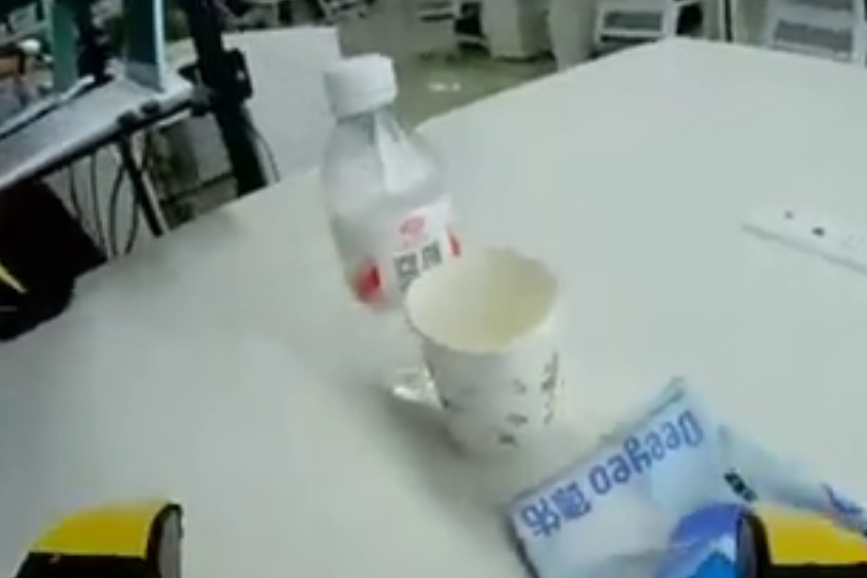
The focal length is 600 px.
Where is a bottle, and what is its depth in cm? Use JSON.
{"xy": [383, 174], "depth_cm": 26.3}
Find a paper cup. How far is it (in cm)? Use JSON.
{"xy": [485, 307], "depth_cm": 25.6}
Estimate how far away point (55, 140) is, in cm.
47.4
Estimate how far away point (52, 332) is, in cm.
44.6
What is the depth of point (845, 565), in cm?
7.0
